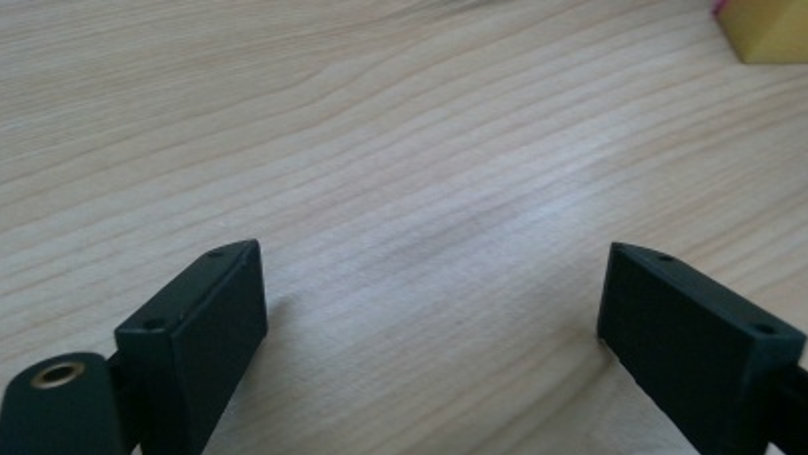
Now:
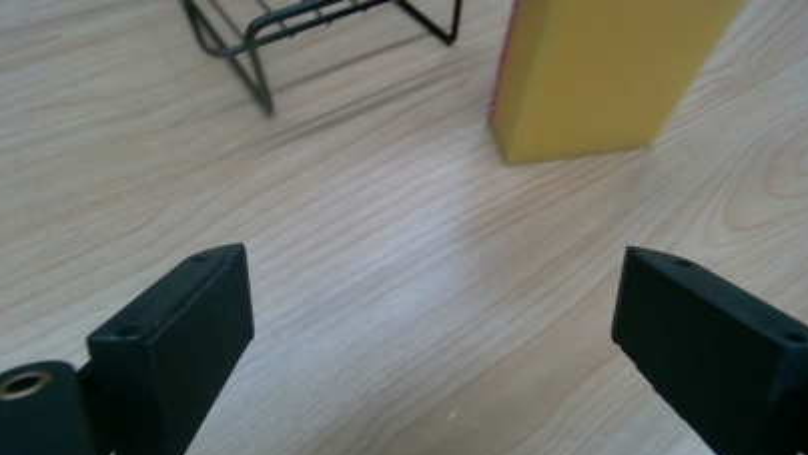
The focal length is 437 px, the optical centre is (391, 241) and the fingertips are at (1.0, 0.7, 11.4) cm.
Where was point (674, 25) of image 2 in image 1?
out of view
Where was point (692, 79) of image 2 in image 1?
out of view
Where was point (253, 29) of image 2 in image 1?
out of view
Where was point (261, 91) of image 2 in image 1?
out of view
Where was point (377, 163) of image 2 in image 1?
[578, 44]
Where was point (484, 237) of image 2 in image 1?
[724, 141]
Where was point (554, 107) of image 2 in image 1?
out of view
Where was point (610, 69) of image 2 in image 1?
out of view
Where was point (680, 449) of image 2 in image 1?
out of view
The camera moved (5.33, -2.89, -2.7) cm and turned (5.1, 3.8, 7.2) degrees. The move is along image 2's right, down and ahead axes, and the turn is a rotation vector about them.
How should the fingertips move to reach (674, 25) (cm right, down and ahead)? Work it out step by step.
Same point in image 1: out of view, so can't triangulate
Estimated depth: about 14.2 cm
Right of the camera = (x - centre x) * depth / focal length = (674 - 391) * 14.2 / 437 = 9.2 cm
Down from the camera = (y - centre y) * depth / focal length = (25 - 241) * 14.2 / 437 = -7.0 cm
From the fingertips = (right, down, depth) - fingertips = (9.2, -7.0, 14.2) - (1.0, 0.7, 11.4) = (8.2, -7.7, 2.8) cm
Is that point where the fingertips would close? no
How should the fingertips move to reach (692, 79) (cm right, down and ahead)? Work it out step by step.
Same point in image 1: out of view, so can't triangulate
Estimated depth: about 16.3 cm
Right of the camera: about 11.4 cm
Down from the camera: about -6.1 cm
From the fingertips = (right, down, depth) - fingertips = (11.4, -6.1, 16.3) - (1.0, 0.7, 11.4) = (10.4, -6.8, 4.9) cm
Is that point where the fingertips would close? no
